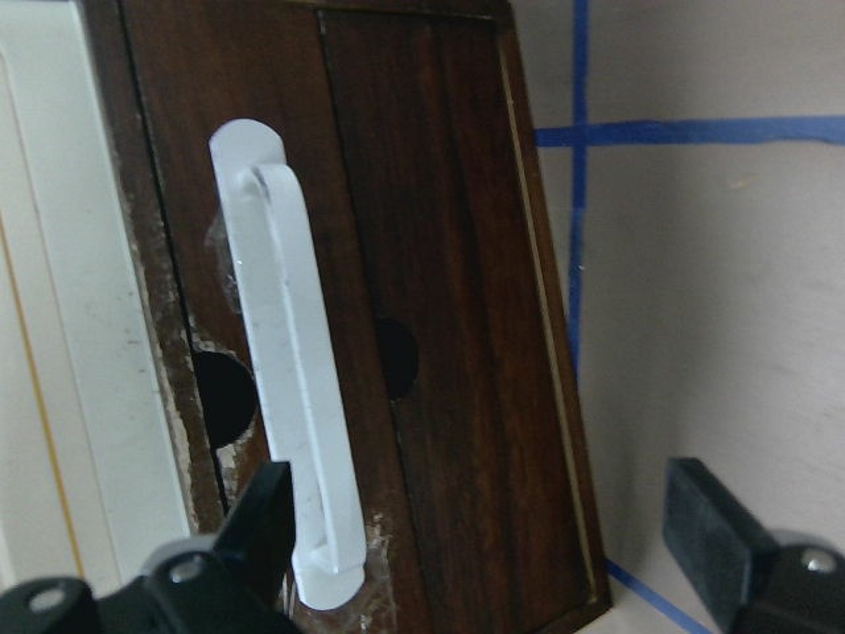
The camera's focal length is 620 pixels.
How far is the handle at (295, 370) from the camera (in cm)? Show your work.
True span ~ 20.6 cm
Edge pixels: (246, 120), (342, 602)
Span in the image = sqrt((342 - 246)**2 + (602 - 120)**2) = 491 px
Depth = focal length * true span / span in the image = 620 * 20.6 / 491 = 26.0 cm
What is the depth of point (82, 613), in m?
0.091
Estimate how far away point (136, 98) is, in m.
0.235
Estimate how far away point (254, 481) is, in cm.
13.2
